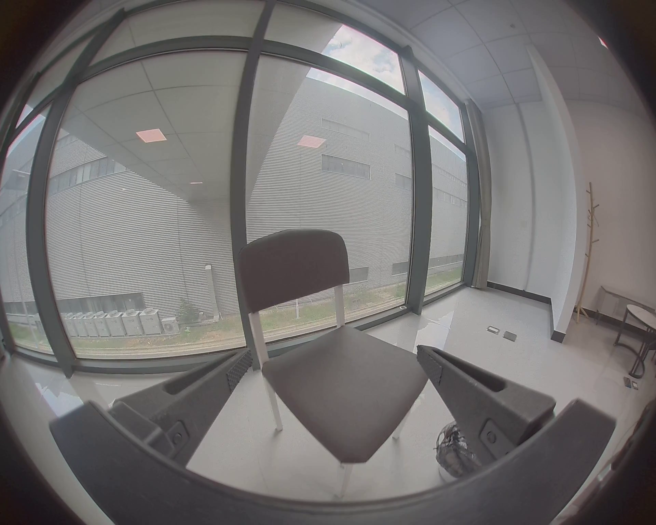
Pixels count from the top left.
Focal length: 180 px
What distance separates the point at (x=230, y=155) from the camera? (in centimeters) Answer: 72.8 cm, roughly.
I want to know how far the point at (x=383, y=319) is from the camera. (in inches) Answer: Roughly 57.5 in.
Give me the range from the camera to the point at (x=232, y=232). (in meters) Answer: 0.759 m.
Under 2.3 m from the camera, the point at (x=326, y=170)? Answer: yes
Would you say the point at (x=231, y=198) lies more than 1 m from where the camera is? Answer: no
